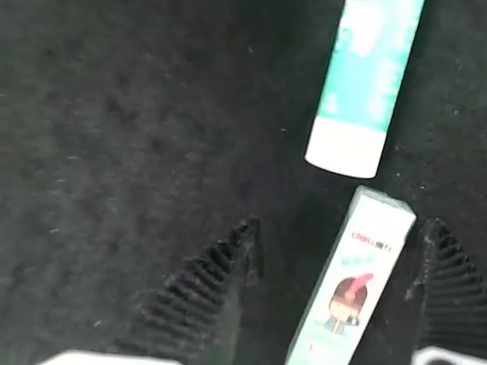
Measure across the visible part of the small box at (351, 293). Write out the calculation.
True span ≈ 1.8 cm
Edges: (319, 278), (376, 304)
Span in the image = sqrt((376 - 319)^2 + (304 - 278)^2) = 63 px
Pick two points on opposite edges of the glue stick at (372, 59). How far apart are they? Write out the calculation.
True span ≈ 2.0 cm
Edges: (334, 49), (405, 69)
Span in the image = sqrt((405 - 334)^2 + (69 - 49)^2) = 74 px
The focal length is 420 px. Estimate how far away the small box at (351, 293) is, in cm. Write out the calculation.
Distance from the camera = focal length * true span / span in the image = 420 * 1.8 / 63 = 12.0 cm
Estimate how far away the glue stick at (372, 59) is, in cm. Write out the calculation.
Distance from the camera = focal length * true span / span in the image = 420 * 2.0 / 74 = 11.4 cm
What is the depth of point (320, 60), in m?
0.128
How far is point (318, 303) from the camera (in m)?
0.128
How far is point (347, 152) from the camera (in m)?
0.117
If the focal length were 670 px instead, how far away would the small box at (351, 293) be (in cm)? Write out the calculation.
Distance from the camera = focal length * true span / span in the image = 670 * 1.8 / 63 = 19.1 cm
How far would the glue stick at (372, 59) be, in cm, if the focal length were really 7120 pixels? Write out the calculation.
Distance from the camera = focal length * true span / span in the image = 7120 * 2.0 / 74 = 192.4 cm
